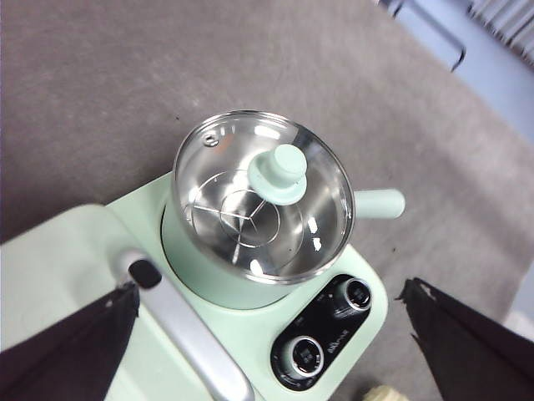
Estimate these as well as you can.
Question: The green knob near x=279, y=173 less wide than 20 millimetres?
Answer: no

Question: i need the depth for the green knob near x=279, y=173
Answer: Close to 10.9 inches.

